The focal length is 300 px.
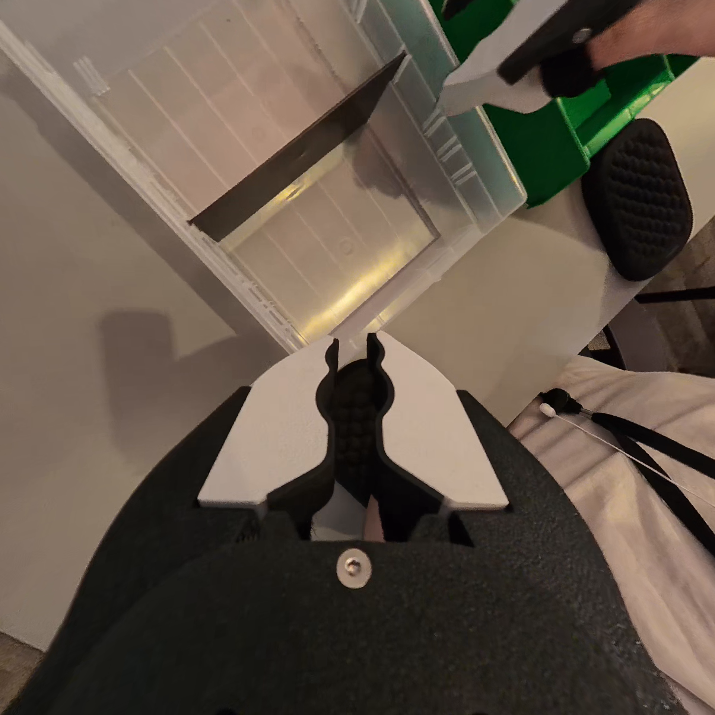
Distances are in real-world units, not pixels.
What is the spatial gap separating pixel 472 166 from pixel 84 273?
0.328 meters

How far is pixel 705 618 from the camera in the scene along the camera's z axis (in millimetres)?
213

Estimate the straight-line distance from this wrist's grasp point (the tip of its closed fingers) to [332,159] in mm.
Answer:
228

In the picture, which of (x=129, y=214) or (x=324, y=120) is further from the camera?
(x=129, y=214)

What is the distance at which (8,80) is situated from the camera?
217 millimetres

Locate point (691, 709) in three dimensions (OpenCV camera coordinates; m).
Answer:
(0.224, 0.236, 0.201)

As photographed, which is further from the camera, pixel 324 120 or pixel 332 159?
pixel 332 159

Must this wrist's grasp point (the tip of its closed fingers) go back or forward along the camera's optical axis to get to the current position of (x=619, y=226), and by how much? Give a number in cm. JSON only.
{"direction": "forward", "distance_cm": 22.0}

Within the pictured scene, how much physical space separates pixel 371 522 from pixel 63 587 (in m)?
0.287

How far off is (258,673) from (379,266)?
30.6 centimetres

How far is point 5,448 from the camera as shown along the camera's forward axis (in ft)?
0.813

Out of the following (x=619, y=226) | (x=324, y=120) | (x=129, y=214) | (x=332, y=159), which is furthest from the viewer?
(x=619, y=226)

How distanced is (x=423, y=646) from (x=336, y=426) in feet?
0.873

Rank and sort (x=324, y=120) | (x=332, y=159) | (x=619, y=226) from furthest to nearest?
(x=619, y=226) > (x=332, y=159) > (x=324, y=120)

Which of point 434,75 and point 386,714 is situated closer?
point 386,714

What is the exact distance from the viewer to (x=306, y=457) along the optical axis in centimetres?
7.2

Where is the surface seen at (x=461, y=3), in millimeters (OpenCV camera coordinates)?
(68, -230, 194)

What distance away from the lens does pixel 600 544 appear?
267 millimetres

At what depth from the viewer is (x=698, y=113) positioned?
39.3cm

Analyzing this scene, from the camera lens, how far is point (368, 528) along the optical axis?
0.287 meters

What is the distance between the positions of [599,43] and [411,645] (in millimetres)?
252

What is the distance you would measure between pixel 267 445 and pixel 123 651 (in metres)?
0.040

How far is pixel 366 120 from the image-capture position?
28.2 centimetres

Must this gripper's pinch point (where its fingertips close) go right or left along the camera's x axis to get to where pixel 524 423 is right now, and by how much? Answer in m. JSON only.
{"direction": "right", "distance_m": 0.220}

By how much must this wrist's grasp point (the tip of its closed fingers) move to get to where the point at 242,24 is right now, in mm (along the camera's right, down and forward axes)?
(-95, -269, 105)

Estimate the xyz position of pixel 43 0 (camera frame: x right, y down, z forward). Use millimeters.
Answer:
(-226, -257, 216)

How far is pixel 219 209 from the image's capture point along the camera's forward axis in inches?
8.24
